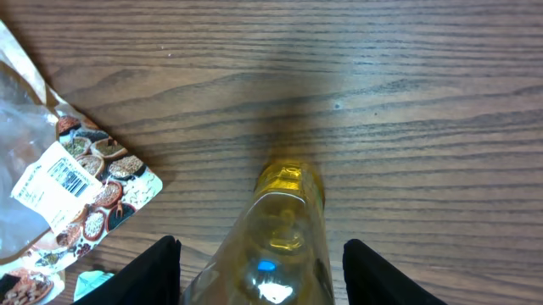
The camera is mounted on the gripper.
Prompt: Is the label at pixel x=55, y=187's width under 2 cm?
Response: nope

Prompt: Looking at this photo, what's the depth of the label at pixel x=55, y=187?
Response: 17 cm or so.

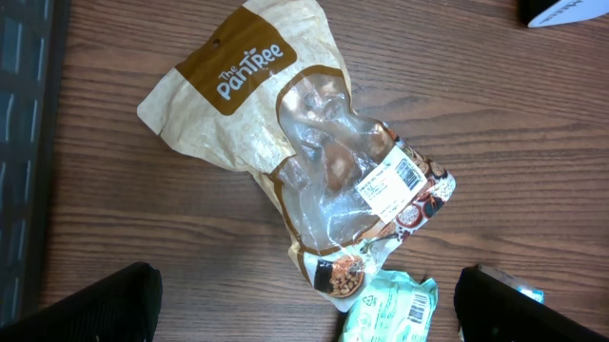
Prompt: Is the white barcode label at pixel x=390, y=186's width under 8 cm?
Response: yep

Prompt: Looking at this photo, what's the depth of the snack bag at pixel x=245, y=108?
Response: 20 cm or so.

